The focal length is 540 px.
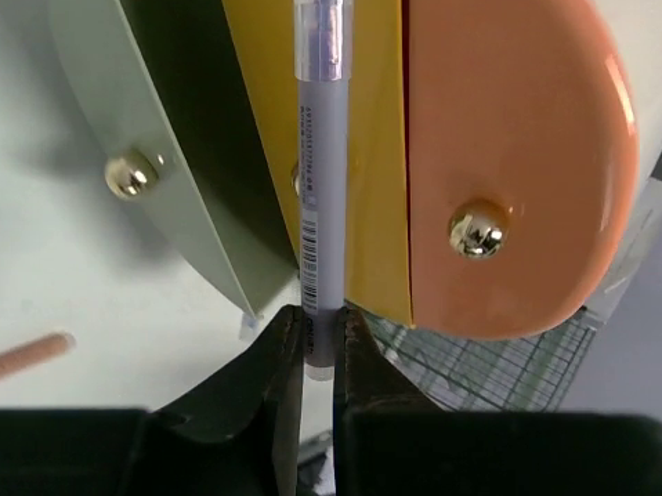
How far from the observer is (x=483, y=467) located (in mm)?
32

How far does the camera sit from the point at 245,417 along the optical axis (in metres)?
0.07

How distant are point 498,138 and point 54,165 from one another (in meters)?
0.23

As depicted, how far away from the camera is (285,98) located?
22.7 cm

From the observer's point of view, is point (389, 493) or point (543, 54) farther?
point (543, 54)

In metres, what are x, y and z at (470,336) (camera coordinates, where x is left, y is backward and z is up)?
(-0.074, -0.285, -0.047)

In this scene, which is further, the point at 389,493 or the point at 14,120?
the point at 14,120

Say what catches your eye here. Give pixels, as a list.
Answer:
- clear pen (321, 129)

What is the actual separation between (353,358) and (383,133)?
0.13 meters

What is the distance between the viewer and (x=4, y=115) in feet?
0.84

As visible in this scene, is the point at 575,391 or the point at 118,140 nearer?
the point at 118,140

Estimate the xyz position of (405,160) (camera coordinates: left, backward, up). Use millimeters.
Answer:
(-30, -216, 35)

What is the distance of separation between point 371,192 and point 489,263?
0.06m

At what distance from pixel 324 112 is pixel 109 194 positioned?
0.23 metres

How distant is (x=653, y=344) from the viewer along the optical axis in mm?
755

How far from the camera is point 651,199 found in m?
0.45

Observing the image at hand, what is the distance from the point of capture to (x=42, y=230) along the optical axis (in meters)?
0.29

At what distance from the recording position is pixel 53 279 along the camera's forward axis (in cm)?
31.2
